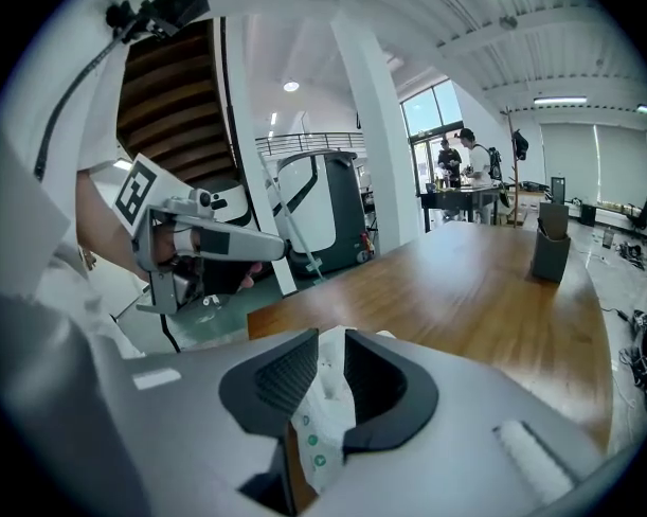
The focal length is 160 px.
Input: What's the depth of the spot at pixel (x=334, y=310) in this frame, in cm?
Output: 31.8
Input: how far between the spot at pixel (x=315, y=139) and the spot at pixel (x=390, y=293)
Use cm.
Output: 741.2
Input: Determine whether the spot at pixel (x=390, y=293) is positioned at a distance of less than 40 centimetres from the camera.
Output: yes
